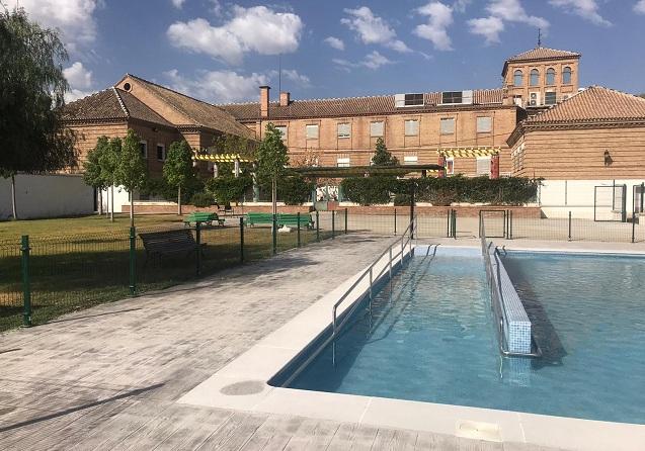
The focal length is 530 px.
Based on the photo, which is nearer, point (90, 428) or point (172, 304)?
point (90, 428)

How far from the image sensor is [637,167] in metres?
38.9

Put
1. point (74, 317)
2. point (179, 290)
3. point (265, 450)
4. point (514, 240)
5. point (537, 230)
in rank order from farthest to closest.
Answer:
point (537, 230)
point (514, 240)
point (179, 290)
point (74, 317)
point (265, 450)

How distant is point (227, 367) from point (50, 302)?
17.2 feet

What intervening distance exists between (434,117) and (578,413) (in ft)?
177

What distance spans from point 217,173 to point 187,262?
121 feet

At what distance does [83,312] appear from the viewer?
8781mm

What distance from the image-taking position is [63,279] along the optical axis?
38.9 ft

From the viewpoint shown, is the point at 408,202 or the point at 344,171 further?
the point at 408,202

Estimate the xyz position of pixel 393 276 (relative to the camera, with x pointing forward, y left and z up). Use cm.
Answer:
(1380, -185, -134)

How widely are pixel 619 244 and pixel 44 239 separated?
71.5 feet

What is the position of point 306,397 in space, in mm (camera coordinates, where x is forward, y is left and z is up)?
(4992, 153, -1633)

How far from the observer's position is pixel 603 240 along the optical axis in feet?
72.1

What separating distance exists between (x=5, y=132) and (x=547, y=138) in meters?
38.1

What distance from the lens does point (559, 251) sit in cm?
1767

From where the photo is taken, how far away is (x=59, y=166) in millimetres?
13414

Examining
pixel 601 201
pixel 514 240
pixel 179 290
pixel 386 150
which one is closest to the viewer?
pixel 179 290

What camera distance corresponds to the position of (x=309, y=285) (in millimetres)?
11398

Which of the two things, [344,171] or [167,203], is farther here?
[167,203]

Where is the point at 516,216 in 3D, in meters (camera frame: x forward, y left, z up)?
(35.84, -13.20, 0.58)

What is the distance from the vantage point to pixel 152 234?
13.1 m

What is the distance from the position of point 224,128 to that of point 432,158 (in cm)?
2287

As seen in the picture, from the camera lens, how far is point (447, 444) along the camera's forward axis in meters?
3.98
